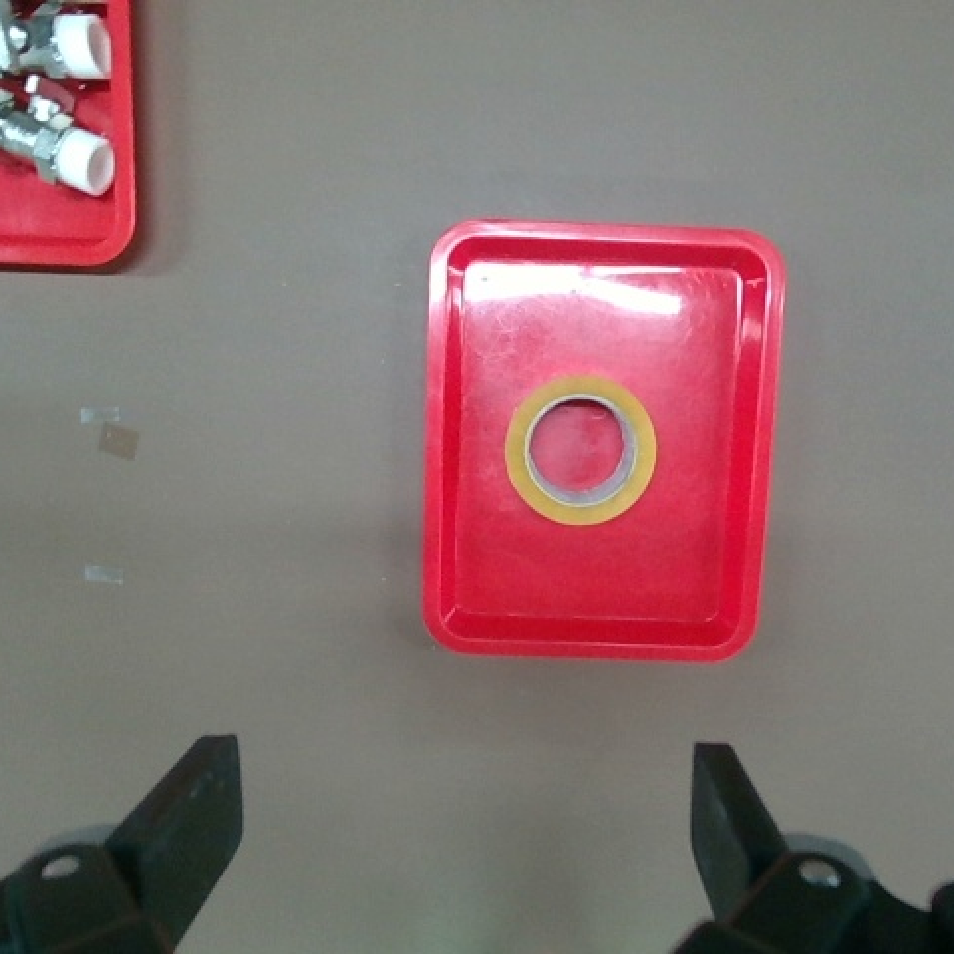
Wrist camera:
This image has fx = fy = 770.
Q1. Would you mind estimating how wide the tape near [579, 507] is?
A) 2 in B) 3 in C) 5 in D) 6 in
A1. C

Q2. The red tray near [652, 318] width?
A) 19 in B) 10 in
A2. B

